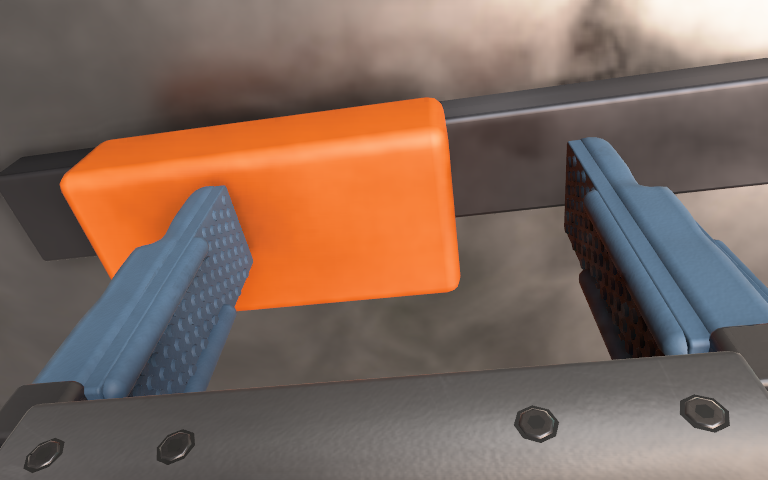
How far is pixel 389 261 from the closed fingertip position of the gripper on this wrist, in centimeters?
2.3

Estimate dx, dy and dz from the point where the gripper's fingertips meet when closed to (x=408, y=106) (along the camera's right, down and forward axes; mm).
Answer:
(4, -31, 10)

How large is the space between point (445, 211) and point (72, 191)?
113 millimetres

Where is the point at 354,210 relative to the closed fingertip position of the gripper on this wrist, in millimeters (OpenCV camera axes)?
(-13, 1, 6)

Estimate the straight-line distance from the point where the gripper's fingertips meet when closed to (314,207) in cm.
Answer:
2.5

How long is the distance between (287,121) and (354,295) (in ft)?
0.201

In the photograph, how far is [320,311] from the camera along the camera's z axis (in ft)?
0.825

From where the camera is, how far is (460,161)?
18.5cm

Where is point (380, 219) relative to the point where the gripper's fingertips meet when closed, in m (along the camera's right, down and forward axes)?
(-0.005, 0.004, 0.007)

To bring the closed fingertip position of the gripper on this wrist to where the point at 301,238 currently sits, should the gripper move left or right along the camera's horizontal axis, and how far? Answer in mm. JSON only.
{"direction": "left", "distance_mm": 30}

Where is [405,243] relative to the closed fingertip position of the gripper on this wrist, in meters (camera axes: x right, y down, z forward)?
(0.003, 0.011, 0.012)

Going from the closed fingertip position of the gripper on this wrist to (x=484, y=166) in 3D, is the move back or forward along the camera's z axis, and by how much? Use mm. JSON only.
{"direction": "forward", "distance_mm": 32}

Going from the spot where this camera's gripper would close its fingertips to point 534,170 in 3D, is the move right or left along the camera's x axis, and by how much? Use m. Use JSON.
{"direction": "right", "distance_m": 0.049}

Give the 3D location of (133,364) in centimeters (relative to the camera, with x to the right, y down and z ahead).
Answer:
(-4.6, 2.3, 9.6)

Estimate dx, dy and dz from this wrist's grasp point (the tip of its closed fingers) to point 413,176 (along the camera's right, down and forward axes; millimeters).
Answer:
(5, -8, -1)

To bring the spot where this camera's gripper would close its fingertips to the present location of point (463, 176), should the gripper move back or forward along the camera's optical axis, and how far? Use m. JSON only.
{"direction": "forward", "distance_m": 0.035}

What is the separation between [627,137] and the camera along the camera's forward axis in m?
0.177

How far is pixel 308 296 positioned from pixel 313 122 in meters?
0.058

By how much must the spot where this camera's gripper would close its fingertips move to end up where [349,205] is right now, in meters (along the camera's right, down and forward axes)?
(-0.014, 0.000, 0.005)

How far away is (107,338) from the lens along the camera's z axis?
0.326ft
